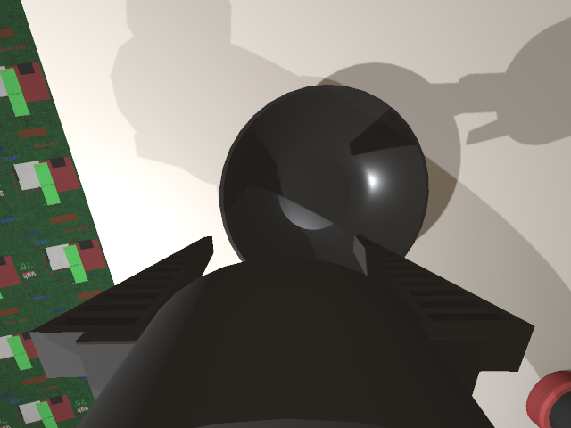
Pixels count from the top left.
1. From this vantage point, how far off is the bowl @ (323, 178) (m)? Format: JSON
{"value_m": 0.258}
2. Roughly how far is the bowl @ (323, 178) from pixel (352, 49) in the actual scene (m)? Format: JSON
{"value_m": 0.127}
3. Between pixel (188, 119) and pixel (139, 148), how far is it (m)? Format: JSON
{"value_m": 0.054}
4. Does pixel (468, 104) sit beyond the 0.2 meters mark from the camera? Format: JSON
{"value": true}
5. is pixel (139, 148) nearer to camera compared to pixel (529, 248)
Format: JSON
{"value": true}
6. Camera-to-pixel (252, 204) range (m)? Format: JSON
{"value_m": 0.239}
7. Is pixel (188, 119) more distant from the camera than 0.3 meters? Format: JSON
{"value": false}
8. Quick one: depth of pixel (352, 49) (m)? Format: JSON
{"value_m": 0.244}
